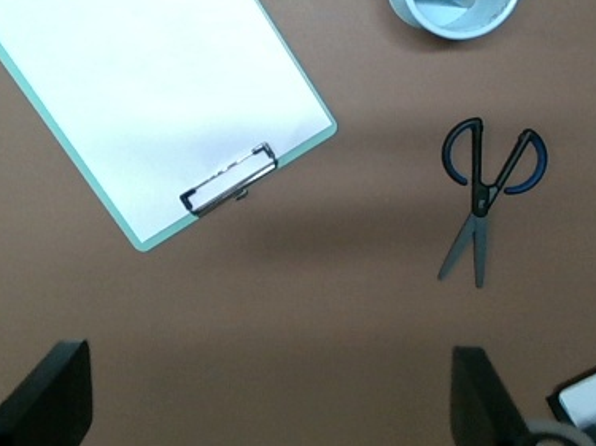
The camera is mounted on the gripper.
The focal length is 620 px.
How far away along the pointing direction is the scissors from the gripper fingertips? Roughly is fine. ~41 centimetres
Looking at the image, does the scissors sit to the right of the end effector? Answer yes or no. yes
